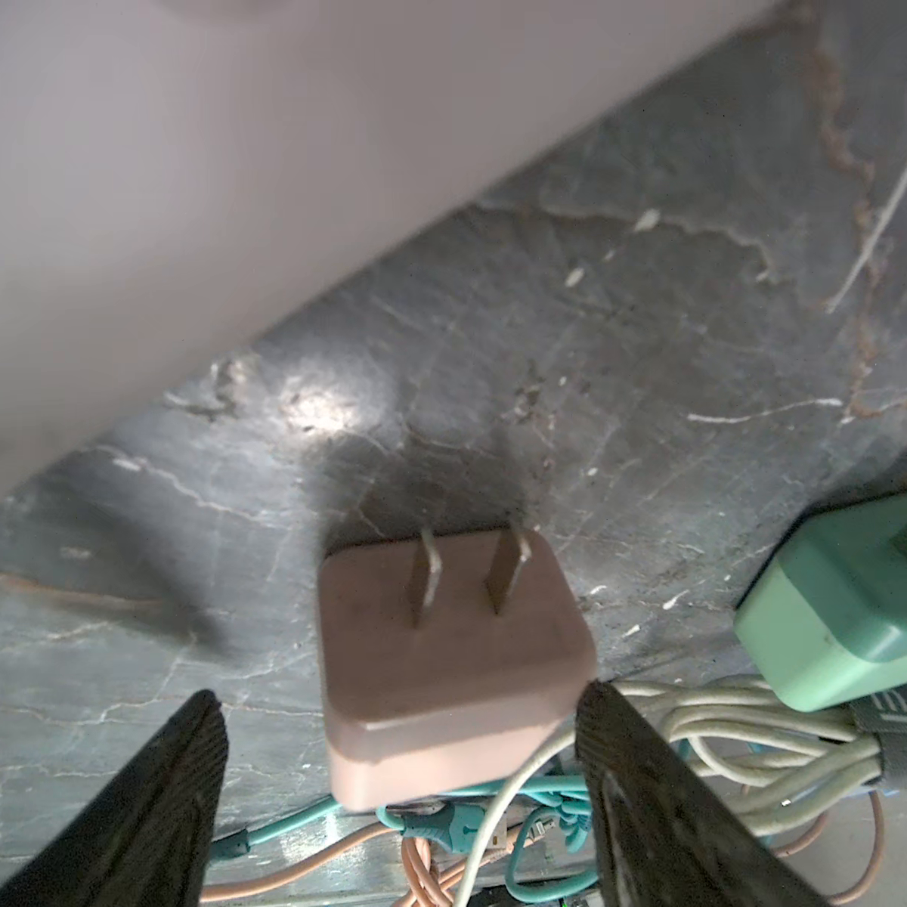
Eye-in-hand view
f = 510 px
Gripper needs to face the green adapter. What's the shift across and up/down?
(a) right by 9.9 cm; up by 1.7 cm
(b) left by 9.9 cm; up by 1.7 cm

(a) right by 9.9 cm; up by 1.7 cm

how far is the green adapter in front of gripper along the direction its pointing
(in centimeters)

1.6 cm

